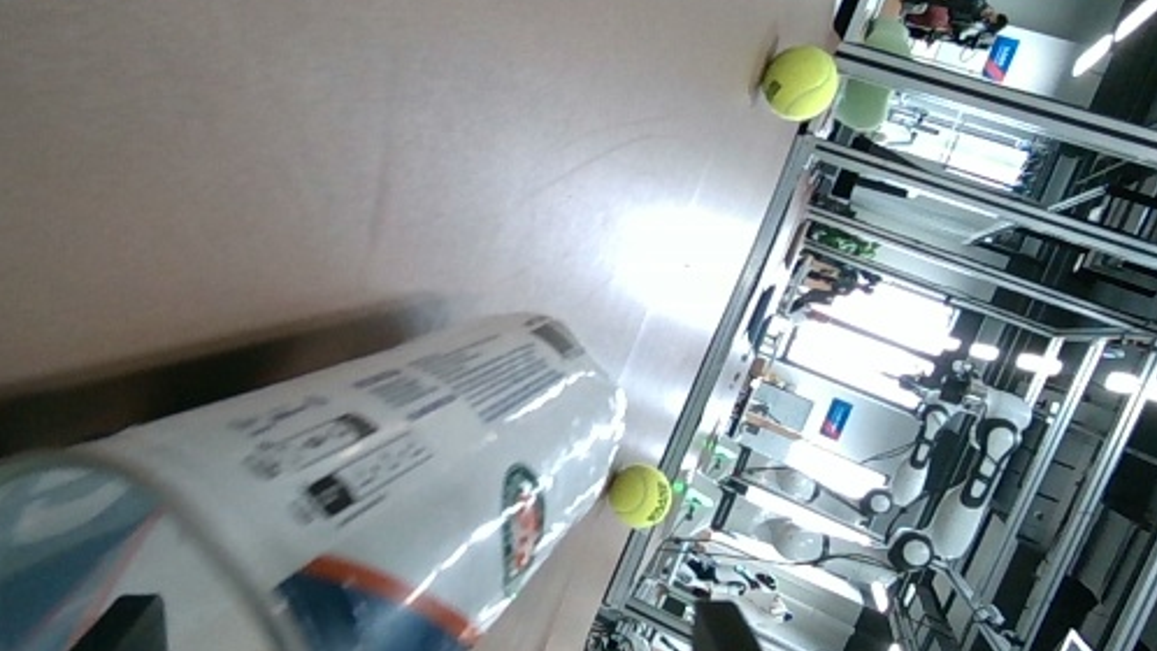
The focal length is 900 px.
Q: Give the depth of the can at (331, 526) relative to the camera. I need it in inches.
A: 5.8 inches
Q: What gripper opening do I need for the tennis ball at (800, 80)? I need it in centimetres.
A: 6.9 centimetres
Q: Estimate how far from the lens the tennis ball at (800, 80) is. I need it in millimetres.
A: 854 millimetres
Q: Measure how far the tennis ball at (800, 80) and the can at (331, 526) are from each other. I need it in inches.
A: 32.2 inches
